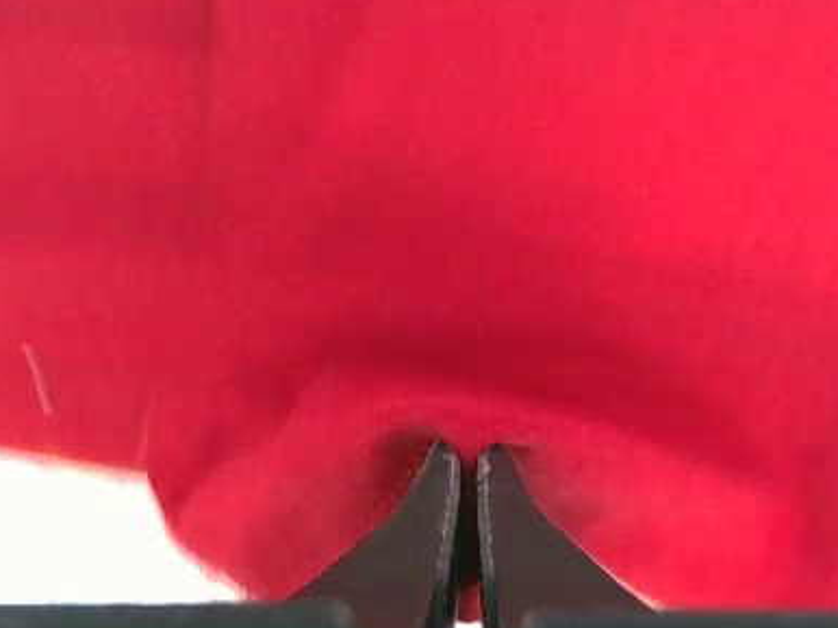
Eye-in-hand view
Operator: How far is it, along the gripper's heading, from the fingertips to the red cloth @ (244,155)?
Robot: about 9.3 centimeters
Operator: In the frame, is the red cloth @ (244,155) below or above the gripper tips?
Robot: above
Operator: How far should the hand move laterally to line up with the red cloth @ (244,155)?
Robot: left: 5.8 centimeters
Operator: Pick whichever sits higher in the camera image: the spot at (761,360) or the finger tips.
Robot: the spot at (761,360)
